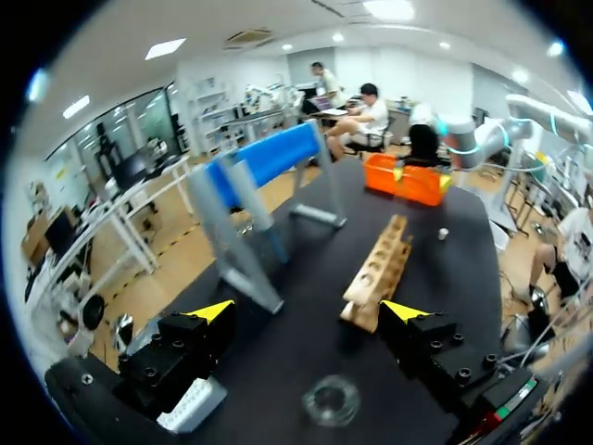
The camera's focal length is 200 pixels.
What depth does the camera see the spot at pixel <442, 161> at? About 33.4 cm
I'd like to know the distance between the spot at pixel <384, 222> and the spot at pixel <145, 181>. About 168.6 cm
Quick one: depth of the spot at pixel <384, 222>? About 52.2 cm
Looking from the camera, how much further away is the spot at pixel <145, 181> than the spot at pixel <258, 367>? About 89.3 cm
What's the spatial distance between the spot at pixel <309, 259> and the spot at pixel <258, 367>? About 25.9 cm
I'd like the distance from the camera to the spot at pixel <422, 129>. About 32.7 cm
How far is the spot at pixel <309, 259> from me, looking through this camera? About 44.5 cm
